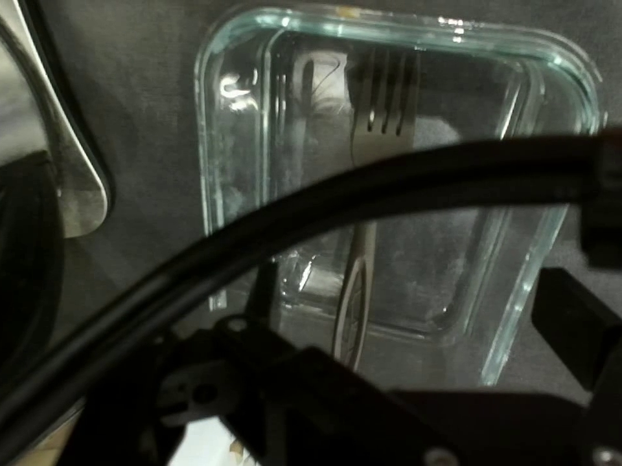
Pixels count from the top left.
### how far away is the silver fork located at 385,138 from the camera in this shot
about 20.8 cm

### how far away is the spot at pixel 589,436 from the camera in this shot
about 7.2 cm

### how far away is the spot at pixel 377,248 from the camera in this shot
about 24.4 cm

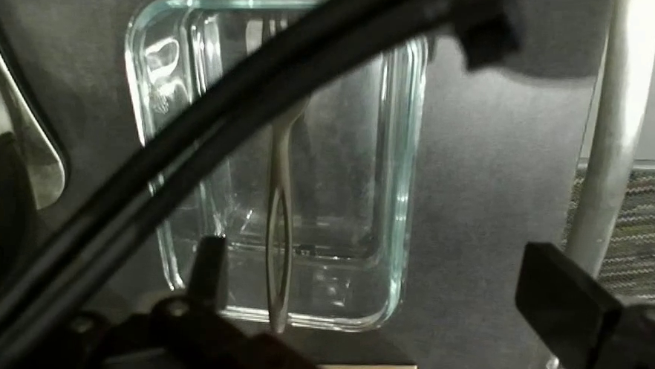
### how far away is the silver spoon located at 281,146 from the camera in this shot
about 30.2 cm

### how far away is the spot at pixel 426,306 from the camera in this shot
about 34.8 cm

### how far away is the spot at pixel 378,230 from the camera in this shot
about 32.4 cm

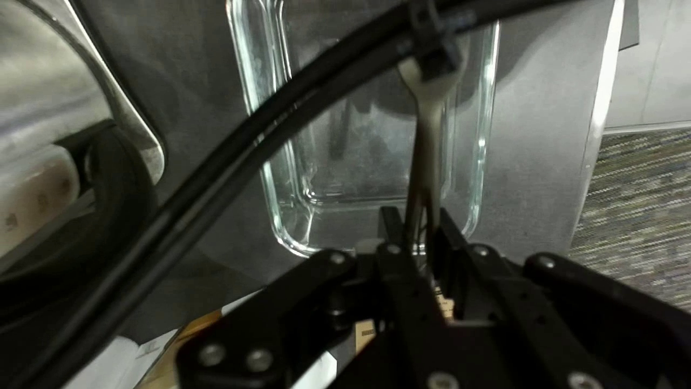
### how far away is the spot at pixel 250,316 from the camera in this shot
about 9.3 cm

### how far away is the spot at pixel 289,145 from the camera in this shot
about 27.5 cm

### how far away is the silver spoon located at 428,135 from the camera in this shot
about 15.1 cm

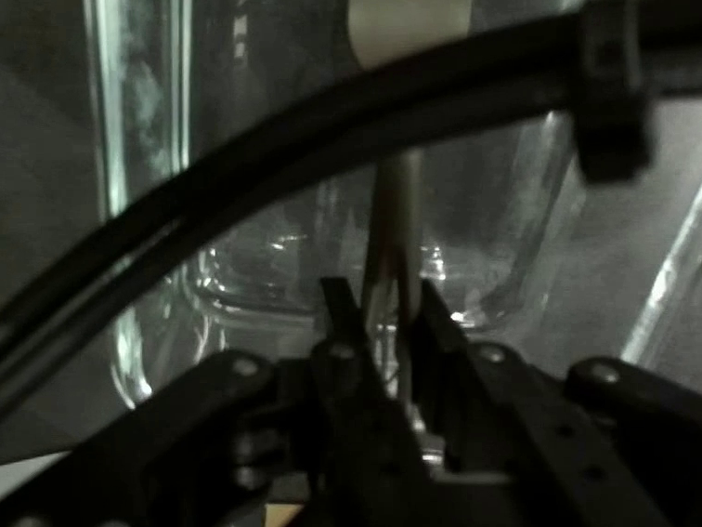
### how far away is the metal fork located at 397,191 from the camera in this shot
about 15.6 cm

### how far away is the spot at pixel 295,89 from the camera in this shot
about 18.8 cm

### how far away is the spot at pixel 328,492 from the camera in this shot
about 9.4 cm

